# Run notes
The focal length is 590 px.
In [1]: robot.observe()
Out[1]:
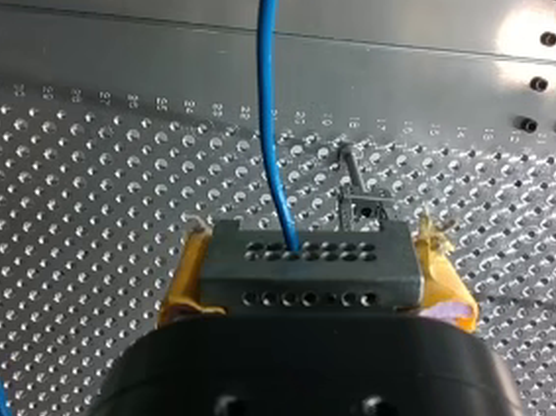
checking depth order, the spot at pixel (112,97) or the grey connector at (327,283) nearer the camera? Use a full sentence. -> Between the spot at pixel (112,97) and the grey connector at (327,283), the lens is nearest to the grey connector at (327,283).
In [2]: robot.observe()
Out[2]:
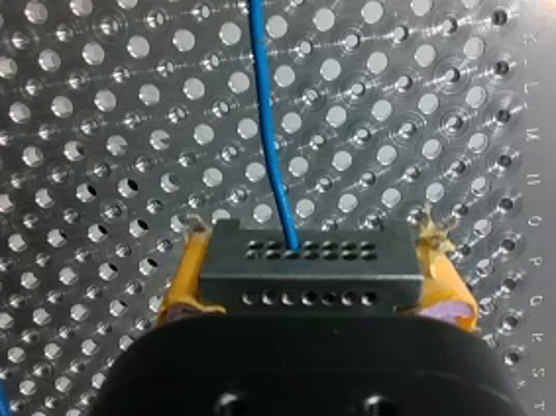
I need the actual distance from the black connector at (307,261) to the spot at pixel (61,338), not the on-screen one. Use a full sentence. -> The vector from the black connector at (307,261) to the spot at pixel (61,338) has a length of 0.229 meters.
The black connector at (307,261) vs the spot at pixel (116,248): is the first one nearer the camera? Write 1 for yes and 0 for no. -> 1
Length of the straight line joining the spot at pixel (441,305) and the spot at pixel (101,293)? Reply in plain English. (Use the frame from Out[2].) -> Straight-line distance, the spot at pixel (441,305) to the spot at pixel (101,293): 0.220 meters.
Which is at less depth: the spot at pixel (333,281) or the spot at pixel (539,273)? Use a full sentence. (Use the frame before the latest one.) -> Depth-wise, of the spot at pixel (333,281) and the spot at pixel (539,273), the nearer is the spot at pixel (333,281).
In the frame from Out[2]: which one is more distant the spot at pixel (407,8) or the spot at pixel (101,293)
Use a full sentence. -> As for the spot at pixel (407,8) and the spot at pixel (101,293), the farther away is the spot at pixel (101,293).
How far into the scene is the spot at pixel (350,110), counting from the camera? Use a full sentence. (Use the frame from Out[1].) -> From the lens, the spot at pixel (350,110) is about 0.426 meters away.
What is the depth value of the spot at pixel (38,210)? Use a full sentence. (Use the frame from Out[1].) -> The spot at pixel (38,210) lies at roughly 0.461 meters from the camera.
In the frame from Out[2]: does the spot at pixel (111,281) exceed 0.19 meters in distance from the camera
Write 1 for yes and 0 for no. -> 1
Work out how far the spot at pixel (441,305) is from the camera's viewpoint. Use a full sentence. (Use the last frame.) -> Relative to the camera, the spot at pixel (441,305) sits at a depth of 0.116 meters.
